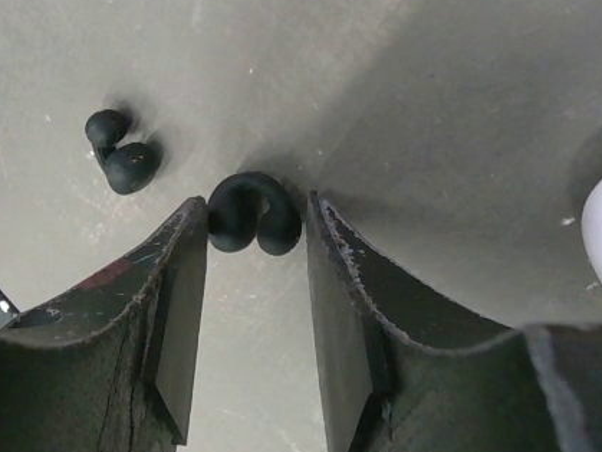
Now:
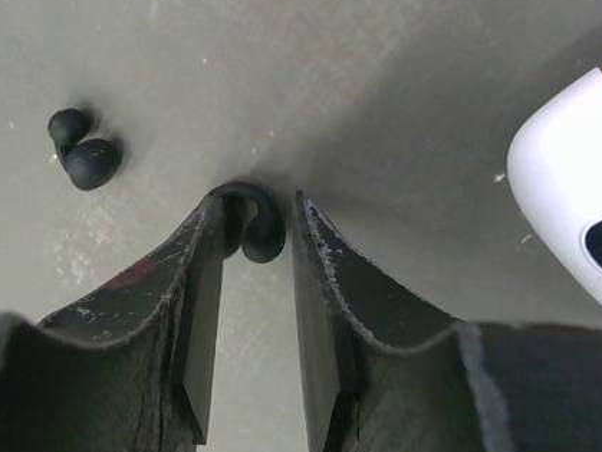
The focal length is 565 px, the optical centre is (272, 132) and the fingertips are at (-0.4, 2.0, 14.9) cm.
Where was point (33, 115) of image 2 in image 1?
[70, 110]
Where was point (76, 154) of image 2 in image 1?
[115, 160]
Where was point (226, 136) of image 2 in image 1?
[272, 150]
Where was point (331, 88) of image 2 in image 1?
[387, 112]
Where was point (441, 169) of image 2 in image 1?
[504, 206]
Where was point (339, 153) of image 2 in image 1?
[393, 179]
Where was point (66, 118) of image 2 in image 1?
[104, 121]
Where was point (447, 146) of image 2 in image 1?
[512, 183]
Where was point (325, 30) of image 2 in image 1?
[384, 51]
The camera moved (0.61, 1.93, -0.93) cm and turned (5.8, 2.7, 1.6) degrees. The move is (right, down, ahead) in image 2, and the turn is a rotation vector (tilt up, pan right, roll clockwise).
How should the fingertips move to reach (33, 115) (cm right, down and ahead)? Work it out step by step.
Same point in image 1: (70, 110)
Lens distortion: small
Corrected for the turn = (70, 110) rotated by (-5.8, -2.7, -1.6) degrees = (39, 174)
Disparity in y = 174 - 115 = 59 px
Pixels from centre = 174 - 132 = 42 px
Depth = (focal length * move down - pixels from centre * move ahead) / disparity = (565 * 1.93 - 42 * (-0.93)) / 59 = (1090.45 - (-39.06)) / 59 = 1129.51 / 59 = 19.1 cm
Right of the camera = (x - centre x) * depth / focal length = (33 - 272) * 19.1 / 565 = -8.1 cm
Down from the camera = (y - centre y) * depth / focal length = (115 - 132) * 19.1 / 565 = -0.6 cm
From the fingertips = (right, down, depth) - fingertips = (-8.1, -0.6, 19.1) - (-0.4, 2.0, 14.9) = (-7.7, -2.6, 4.2) cm
Would closing now pinch that exact spot? no
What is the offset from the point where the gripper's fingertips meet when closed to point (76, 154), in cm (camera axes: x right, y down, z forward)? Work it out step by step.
Same point in image 1: (115, 160)
Lens distortion: small
Corrected for the turn = (115, 160) rotated by (-5.8, -2.7, -1.6) degrees = (86, 224)
Disparity in y = 224 - 154 = 70 px
Pixels from centre = 224 - 132 = 92 px
Depth = (focal length * move down - pixels from centre * move ahead) / disparity = (565 * 1.93 - 92 * (-0.93)) / 70 = (1090.45 - (-85.56)) / 70 = 1176.01 / 70 = 16.8 cm
Right of the camera = (x - centre x) * depth / focal length = (76 - 272) * 16.8 / 565 = -5.8 cm
Down from the camera = (y - centre y) * depth / focal length = (154 - 132) * 16.8 / 565 = 0.7 cm
From the fingertips = (right, down, depth) - fingertips = (-5.8, 0.7, 16.8) - (-0.4, 2.0, 14.9) = (-5.4, -1.3, 1.9) cm
Would closing now pinch that exact spot? no
